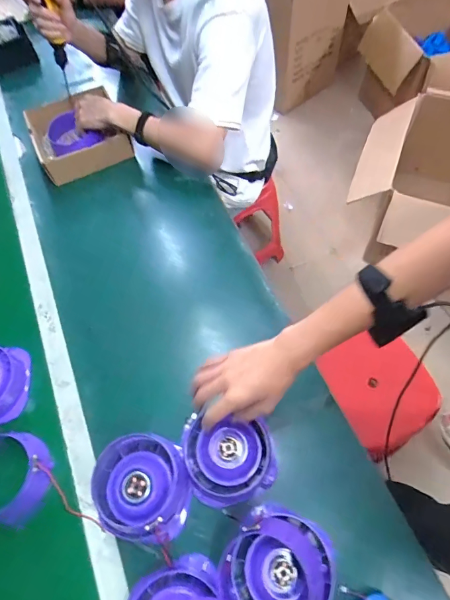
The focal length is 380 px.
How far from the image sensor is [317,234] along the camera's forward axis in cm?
159.3

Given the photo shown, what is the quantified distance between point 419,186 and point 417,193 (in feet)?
0.110

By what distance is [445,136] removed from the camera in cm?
141.4

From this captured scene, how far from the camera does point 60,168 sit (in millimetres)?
841

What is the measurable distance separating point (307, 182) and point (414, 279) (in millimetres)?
1470

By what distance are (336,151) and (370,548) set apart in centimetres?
172.7

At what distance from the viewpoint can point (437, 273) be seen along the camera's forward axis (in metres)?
0.369

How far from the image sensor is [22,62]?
40.92 inches

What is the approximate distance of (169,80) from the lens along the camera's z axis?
0.948 meters

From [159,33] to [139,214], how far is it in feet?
1.428

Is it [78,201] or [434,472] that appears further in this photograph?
[434,472]

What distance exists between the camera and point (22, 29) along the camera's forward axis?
1.029m

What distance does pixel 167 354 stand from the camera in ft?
2.509

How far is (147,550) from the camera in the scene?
54.9 cm

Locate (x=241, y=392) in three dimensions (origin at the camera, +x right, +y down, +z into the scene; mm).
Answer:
(20, 111, 452)

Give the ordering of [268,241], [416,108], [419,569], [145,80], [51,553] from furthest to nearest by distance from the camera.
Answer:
[268,241] → [416,108] → [145,80] → [51,553] → [419,569]

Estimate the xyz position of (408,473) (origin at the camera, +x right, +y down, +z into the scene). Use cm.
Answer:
(55.3, 52.3, 113.5)

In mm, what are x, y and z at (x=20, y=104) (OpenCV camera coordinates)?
(-550, -527, 1014)

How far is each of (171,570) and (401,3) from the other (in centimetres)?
200.8

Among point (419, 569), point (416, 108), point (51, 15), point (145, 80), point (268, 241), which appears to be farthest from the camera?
point (268, 241)

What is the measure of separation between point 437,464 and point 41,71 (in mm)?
1618

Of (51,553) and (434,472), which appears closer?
(51,553)

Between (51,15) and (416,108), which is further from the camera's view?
(416,108)
